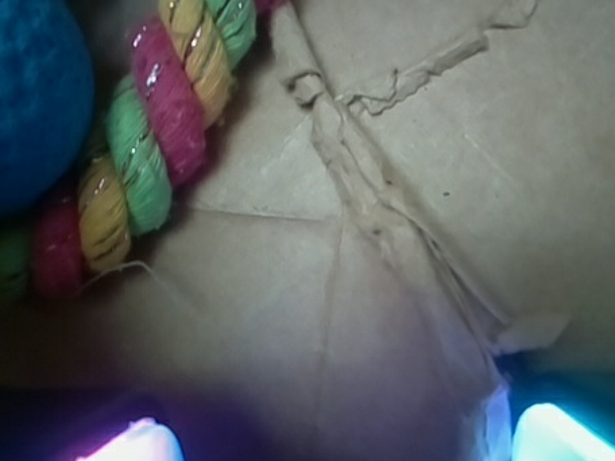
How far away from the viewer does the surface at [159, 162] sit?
8.2 centimeters.
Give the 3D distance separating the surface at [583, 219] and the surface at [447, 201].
2.5 centimeters.
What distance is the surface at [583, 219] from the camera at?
7.7 centimeters.
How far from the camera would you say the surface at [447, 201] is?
8.3 centimeters.
